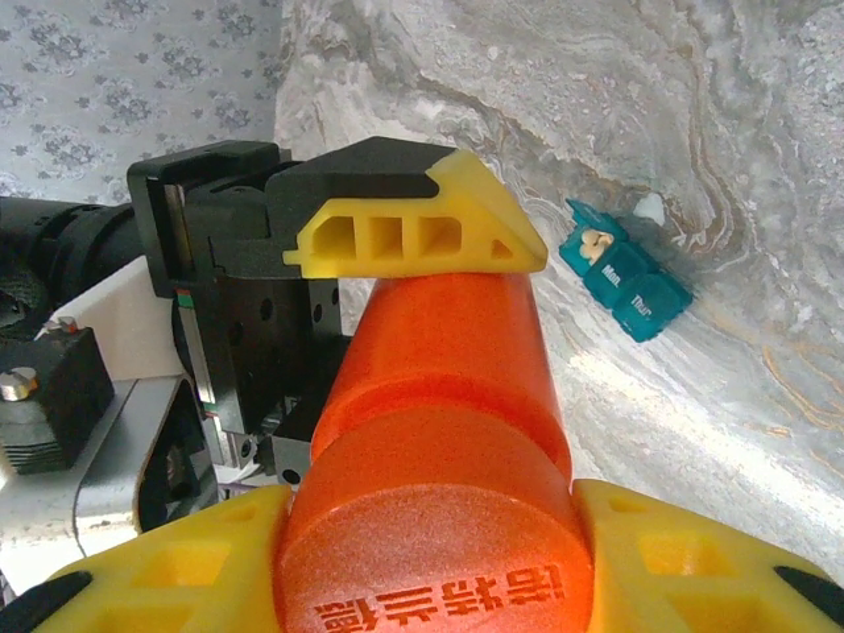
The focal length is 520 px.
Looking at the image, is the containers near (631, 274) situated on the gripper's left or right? Right.
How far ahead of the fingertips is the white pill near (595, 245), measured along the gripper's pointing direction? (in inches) Around 10.0in to go.
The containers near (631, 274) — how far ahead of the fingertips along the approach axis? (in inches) Roughly 9.1in ahead of the tips.
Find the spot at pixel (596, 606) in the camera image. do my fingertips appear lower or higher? The fingertips are higher in the camera image.
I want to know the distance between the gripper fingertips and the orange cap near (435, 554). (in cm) Roughly 2.1cm.
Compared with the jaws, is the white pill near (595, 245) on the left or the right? Going by the photo, right.
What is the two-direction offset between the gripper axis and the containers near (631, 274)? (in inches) It's 5.1in to the right and 1.6in down.
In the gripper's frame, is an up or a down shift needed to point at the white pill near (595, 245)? Move the gripper down.
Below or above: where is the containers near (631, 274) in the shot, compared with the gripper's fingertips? In the shot, the containers near (631, 274) is above the gripper's fingertips.
